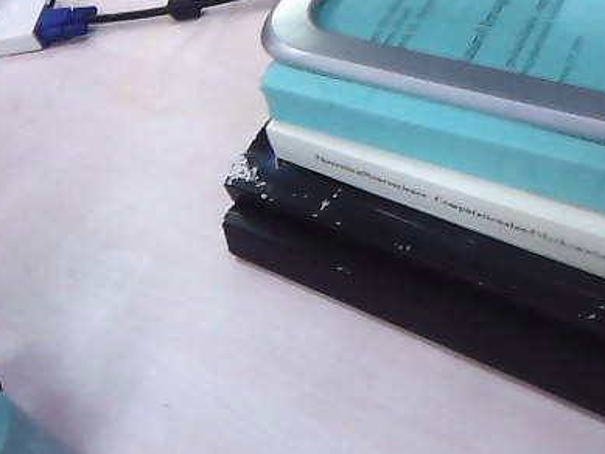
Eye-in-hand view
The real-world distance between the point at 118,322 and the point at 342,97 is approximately 17 cm.
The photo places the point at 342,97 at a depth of 30 cm.
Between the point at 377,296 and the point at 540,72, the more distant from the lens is the point at 377,296.
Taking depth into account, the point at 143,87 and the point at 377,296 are 25 cm apart.
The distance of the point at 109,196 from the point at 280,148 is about 14 cm.
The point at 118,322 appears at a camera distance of 37 cm.
